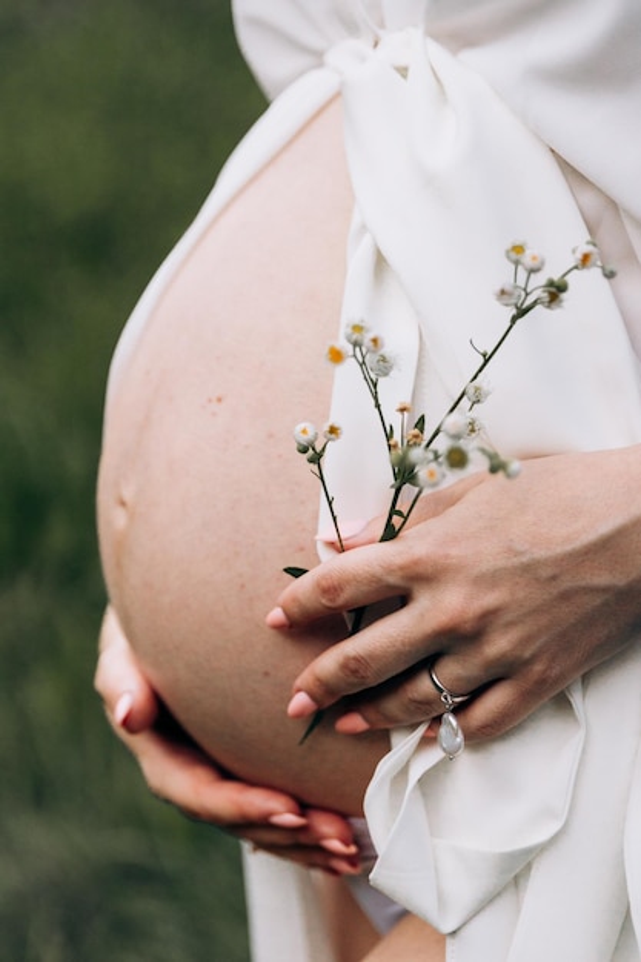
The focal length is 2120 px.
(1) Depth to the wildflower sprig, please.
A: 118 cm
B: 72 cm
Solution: B
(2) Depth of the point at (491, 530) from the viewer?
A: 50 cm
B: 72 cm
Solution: B
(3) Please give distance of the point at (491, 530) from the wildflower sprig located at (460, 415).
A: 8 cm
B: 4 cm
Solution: B
